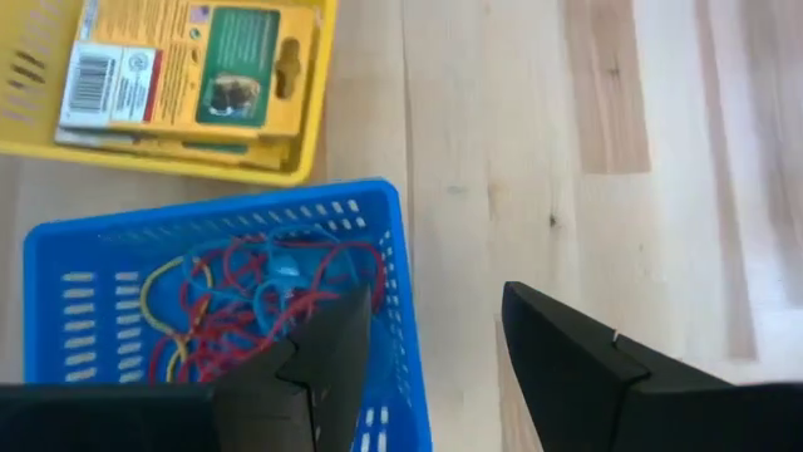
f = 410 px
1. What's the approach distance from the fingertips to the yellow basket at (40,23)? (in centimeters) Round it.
12
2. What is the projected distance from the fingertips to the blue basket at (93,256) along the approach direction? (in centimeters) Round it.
7
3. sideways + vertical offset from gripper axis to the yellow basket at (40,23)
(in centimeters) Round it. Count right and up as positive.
-19, 8
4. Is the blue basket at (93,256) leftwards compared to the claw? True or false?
True
